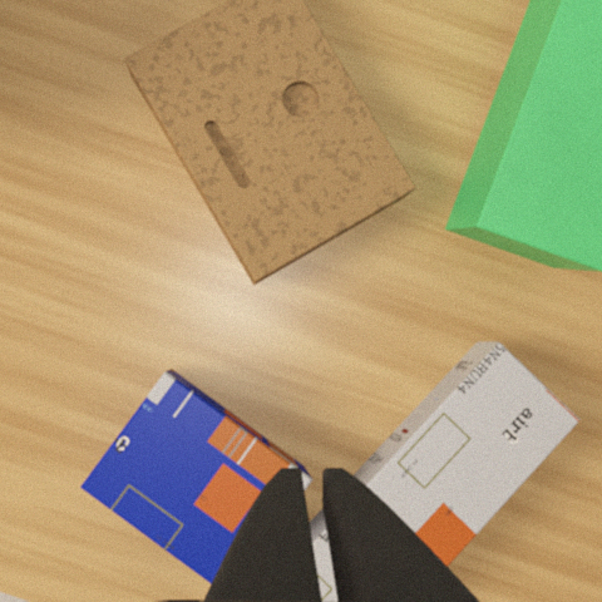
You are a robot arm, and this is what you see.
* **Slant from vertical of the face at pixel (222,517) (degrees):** 90
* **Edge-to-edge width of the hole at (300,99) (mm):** 14
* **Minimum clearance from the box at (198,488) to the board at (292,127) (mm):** 46
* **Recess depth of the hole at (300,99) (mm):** 4
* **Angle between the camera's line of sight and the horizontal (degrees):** 83
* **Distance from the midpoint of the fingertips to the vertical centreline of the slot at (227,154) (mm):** 106
